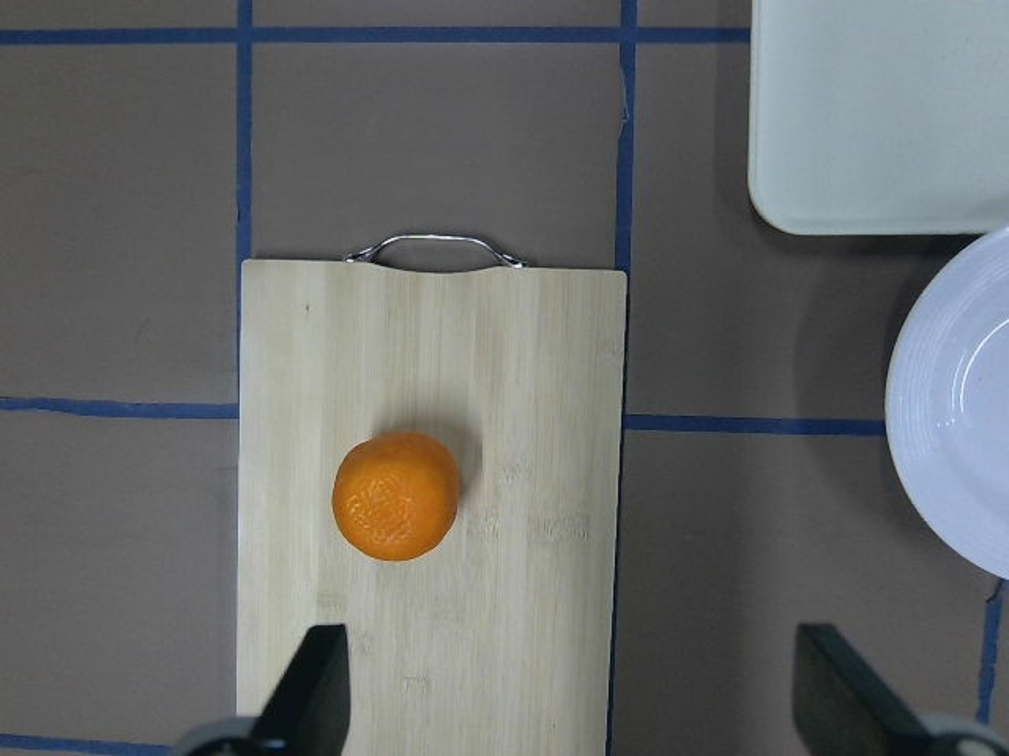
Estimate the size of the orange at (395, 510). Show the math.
True size ≈ 7.1 cm
Edges: (395, 432), (395, 559)
Apparent size = 559 − 432 = 127 px
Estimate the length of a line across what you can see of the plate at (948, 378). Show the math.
True size ≈ 15.9 cm
Edges: (947, 265), (947, 542)
Apparent size = 542 − 265 = 277 px
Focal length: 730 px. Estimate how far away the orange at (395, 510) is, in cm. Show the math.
Distance from the camera = focal length × true size ÷ apparent size = 730 × 7.1 ÷ 127 = 40.8 cm
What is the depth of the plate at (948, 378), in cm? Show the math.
Distance from the camera = focal length × true size ÷ apparent size = 730 × 15.9 ÷ 277 = 41.9 cm
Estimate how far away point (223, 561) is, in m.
0.49
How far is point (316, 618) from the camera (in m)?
0.47
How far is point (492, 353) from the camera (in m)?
0.45
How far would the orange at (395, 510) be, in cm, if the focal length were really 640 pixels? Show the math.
Distance from the camera = focal length × true size ÷ apparent size = 640 × 7.1 ÷ 127 = 35.8 cm
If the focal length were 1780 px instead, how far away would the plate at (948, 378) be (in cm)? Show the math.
Distance from the camera = focal length × true size ÷ apparent size = 1780 × 15.9 ÷ 277 = 102.2 cm
